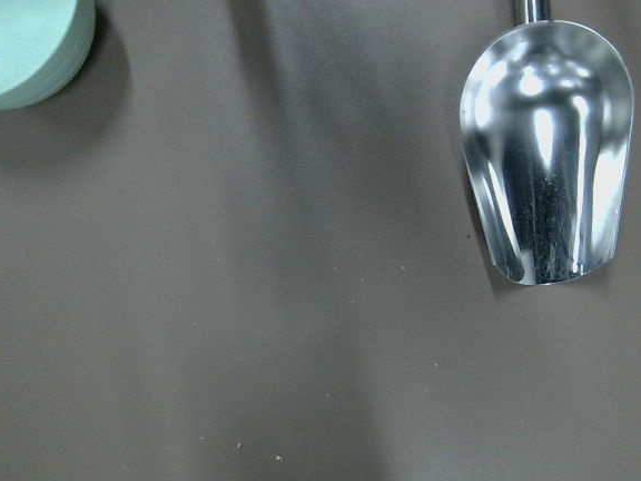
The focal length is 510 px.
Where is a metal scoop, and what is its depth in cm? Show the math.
Pixel: (546, 106)
Edge pixels: (463, 134), (628, 152)
Size in the image = sqrt((628 - 463)^2 + (152 - 134)^2) = 166 px
Real size: about 9.2 cm
Depth = focal length * real size / size in the image = 510 * 9.2 / 166 = 28.3 cm
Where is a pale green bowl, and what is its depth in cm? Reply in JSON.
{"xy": [42, 36], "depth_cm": 35.7}
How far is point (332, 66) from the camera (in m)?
0.341
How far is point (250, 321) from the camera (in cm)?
33.1
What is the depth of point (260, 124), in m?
0.342
